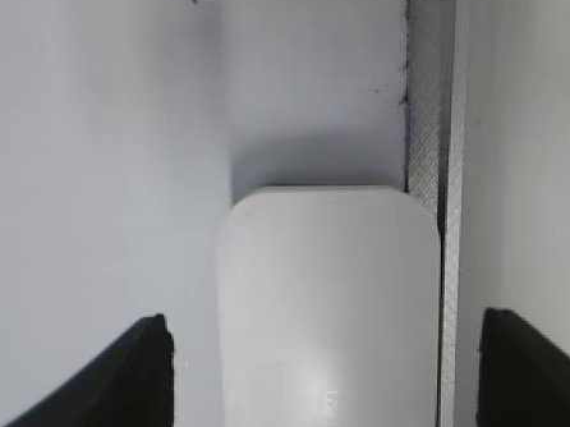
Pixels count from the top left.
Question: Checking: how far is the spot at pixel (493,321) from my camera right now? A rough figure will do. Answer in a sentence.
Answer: It's 4 inches away.

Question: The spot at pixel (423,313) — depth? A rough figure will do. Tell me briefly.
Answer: 8 inches.

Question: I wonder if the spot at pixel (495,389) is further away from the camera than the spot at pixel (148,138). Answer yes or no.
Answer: No

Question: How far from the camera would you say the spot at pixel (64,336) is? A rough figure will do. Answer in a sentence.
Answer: It's about 9 inches away.

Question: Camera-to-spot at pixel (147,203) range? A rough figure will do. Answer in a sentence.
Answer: The camera is 8 inches from the spot at pixel (147,203).

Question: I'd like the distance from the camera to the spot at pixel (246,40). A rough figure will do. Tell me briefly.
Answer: About 8 inches.

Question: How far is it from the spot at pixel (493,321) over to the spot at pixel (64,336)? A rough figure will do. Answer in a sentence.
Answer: The distance is about 6 inches.

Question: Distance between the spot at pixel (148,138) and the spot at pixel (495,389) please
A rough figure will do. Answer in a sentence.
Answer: My estimate is 5 inches.

